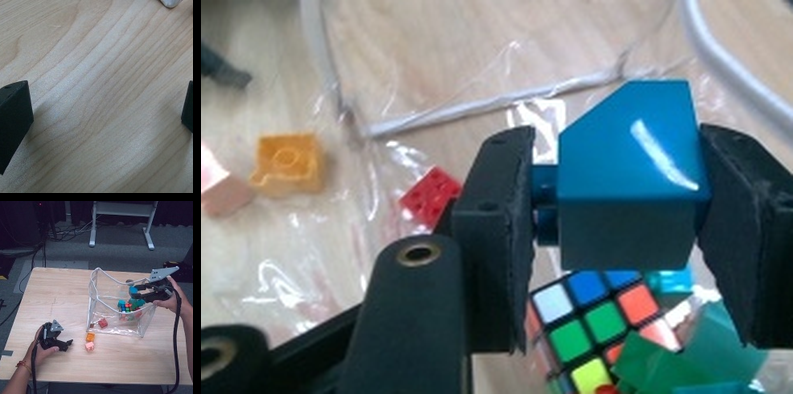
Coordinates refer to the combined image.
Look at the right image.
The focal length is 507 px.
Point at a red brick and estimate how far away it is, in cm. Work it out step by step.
Position in the image: (429, 195)
Edges: (416, 214), (448, 175)
Apparent size = √((448 - 416)² + (214 - 175)²) = 50 px
True size ≈ 2.9 cm
Depth = focal length · true size / apparent size = 507 · 2.9 / 50 = 29.4 cm
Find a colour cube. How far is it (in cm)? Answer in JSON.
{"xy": [587, 313], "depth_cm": 23.4}
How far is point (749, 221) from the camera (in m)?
0.073
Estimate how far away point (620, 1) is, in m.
0.434
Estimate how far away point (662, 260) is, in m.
0.098
